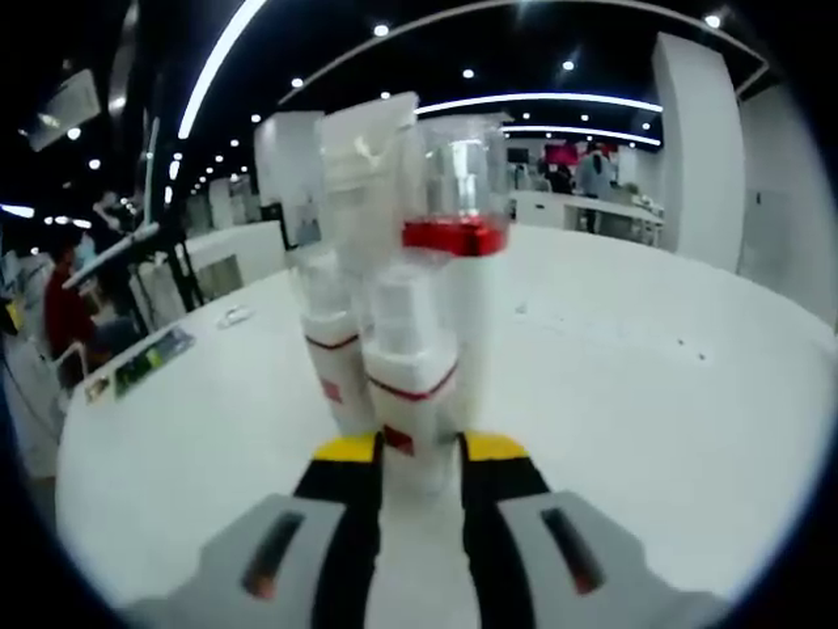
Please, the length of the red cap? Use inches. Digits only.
1.4

